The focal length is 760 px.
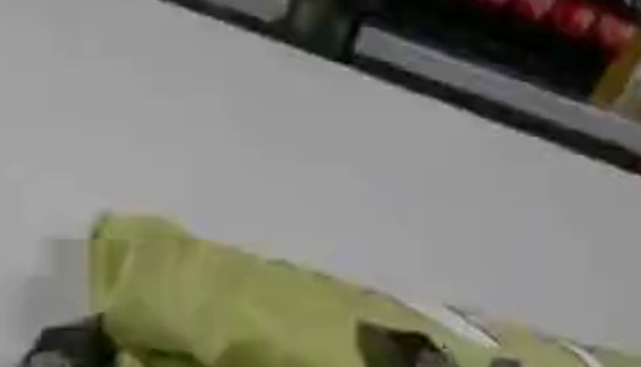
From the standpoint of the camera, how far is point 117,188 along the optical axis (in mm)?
300

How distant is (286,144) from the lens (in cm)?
41.9

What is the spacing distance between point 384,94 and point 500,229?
191 millimetres

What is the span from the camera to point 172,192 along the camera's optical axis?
12.45 inches

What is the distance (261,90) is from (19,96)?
184 millimetres

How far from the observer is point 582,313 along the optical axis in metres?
0.394

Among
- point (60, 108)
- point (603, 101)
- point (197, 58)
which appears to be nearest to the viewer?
point (60, 108)

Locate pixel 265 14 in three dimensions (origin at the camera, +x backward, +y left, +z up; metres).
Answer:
(-1.078, 0.081, 0.243)

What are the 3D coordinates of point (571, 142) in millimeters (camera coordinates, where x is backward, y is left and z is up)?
(-1518, -462, 79)

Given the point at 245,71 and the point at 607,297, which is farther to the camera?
the point at 245,71

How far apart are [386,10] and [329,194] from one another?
0.820 meters

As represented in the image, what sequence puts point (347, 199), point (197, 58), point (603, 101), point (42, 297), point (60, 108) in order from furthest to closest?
1. point (603, 101)
2. point (197, 58)
3. point (347, 199)
4. point (60, 108)
5. point (42, 297)

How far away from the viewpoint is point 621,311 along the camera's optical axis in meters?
0.419

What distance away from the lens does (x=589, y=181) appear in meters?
0.622

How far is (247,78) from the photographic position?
49.7cm

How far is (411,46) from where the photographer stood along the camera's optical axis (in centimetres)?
114.5

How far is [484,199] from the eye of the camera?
19.03 inches

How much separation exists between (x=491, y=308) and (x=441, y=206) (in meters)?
0.096

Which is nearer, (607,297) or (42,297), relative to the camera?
(42,297)

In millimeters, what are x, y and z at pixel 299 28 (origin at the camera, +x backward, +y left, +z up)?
(-1049, 32, 215)

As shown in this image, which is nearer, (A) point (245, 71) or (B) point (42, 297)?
(B) point (42, 297)

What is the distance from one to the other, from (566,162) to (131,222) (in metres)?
0.455

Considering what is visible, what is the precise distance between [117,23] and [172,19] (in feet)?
0.226
